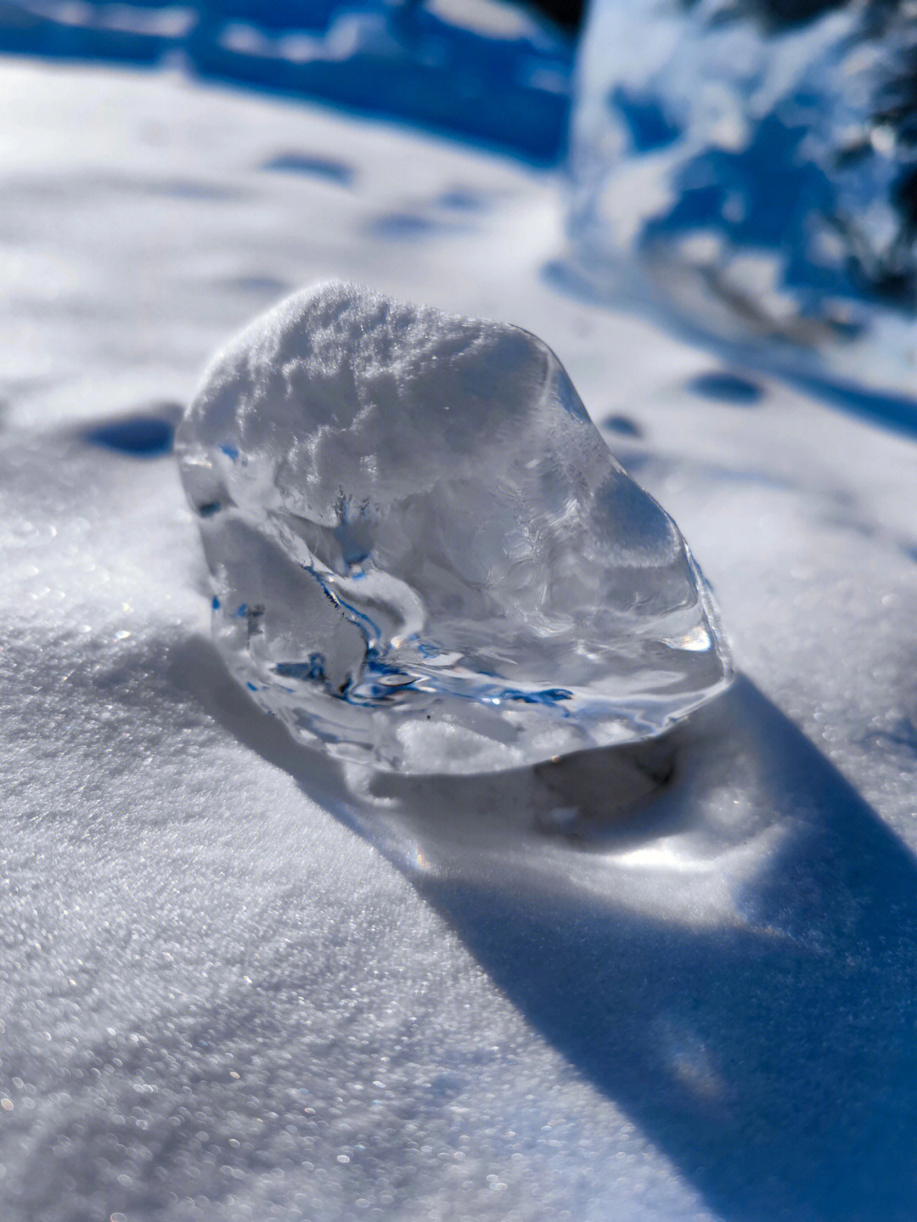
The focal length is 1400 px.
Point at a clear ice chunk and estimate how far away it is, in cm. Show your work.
Location: (436, 542)
Opposite edges: (211, 370), (671, 723)
Size in pixels = √((671 − 211)² + (723 − 370)²) = 580 px
Real size ≈ 10.0 cm
Depth = focal length × real size / size in pixels = 1400 × 10.0 / 580 = 24.1 cm
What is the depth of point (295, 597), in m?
0.254
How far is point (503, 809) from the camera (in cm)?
24.6
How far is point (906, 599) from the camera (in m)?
0.294
